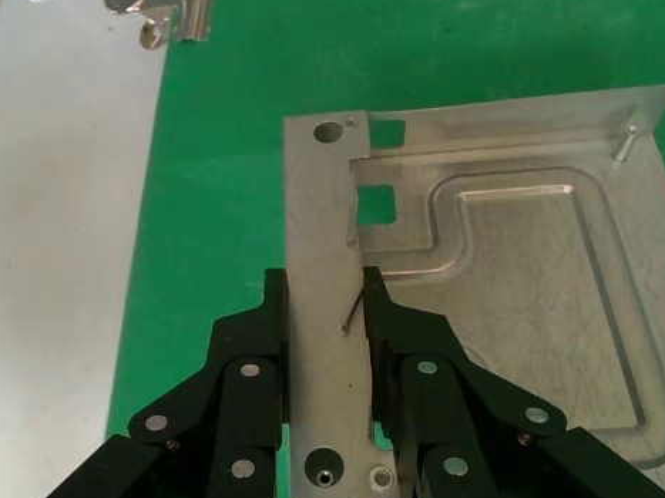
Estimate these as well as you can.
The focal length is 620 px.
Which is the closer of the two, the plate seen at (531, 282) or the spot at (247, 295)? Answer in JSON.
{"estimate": "plate seen at (531, 282)"}
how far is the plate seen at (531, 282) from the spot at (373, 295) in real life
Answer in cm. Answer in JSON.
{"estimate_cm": 5.8}
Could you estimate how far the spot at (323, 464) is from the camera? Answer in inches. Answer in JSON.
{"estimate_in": 5.4}
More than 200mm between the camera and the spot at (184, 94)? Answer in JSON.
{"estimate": true}
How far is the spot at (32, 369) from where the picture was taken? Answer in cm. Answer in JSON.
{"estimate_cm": 39.0}
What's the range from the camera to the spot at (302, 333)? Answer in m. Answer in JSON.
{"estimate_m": 0.154}
